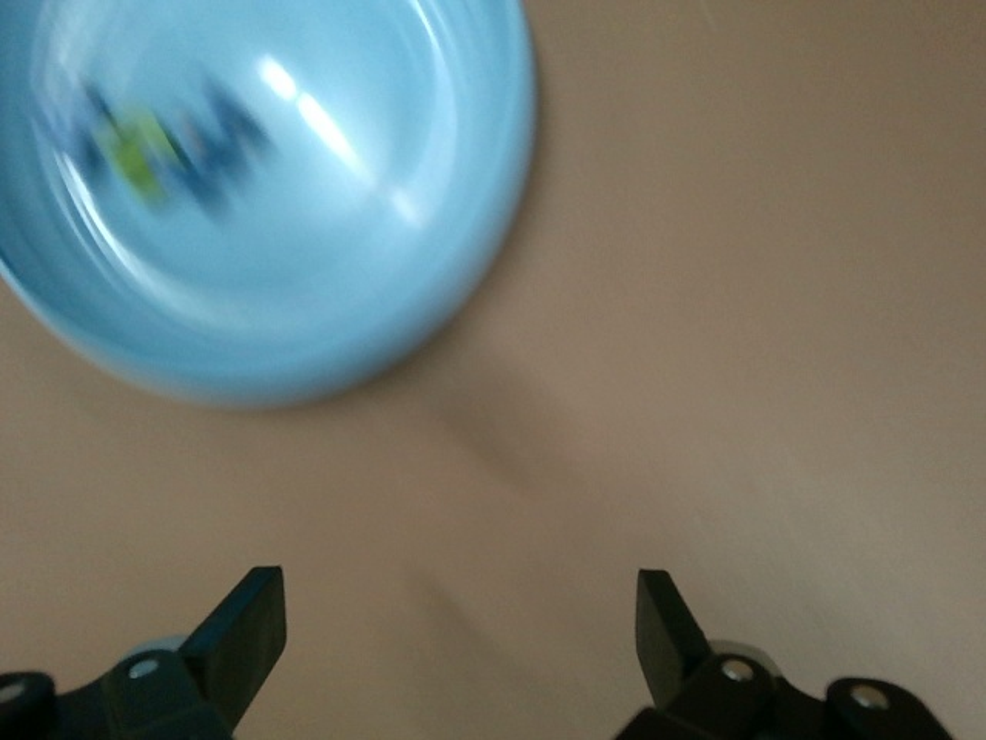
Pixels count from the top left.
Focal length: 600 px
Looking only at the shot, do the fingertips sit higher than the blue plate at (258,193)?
No.
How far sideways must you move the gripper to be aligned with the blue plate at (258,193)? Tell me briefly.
My estimate is 0.076 m left.
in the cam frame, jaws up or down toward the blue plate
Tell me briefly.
I'd say up.
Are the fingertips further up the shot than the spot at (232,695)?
Yes.
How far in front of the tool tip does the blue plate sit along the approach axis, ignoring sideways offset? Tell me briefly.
Roughly 0.059 m.
